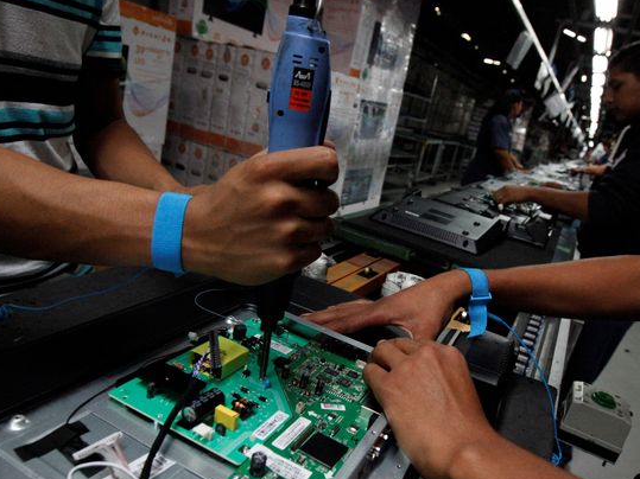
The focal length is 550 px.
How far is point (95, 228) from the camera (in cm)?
42.6
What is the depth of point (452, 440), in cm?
46.4
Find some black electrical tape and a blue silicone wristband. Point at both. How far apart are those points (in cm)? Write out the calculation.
Black electrical tape: at (51, 441), depth ≈ 39.7 cm
Blue silicone wristband: at (169, 231), depth ≈ 42.9 cm
Offset in the image plane ≈ 17.2 cm
Depth offset = 42.9 - 39.7 = 3.2 cm
Straight-line distance = sqrt(offset in the image plane^2 + depth offset^2) = sqrt(17.2^2 + 3.2^2) = 17.5 cm
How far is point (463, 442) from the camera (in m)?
0.462
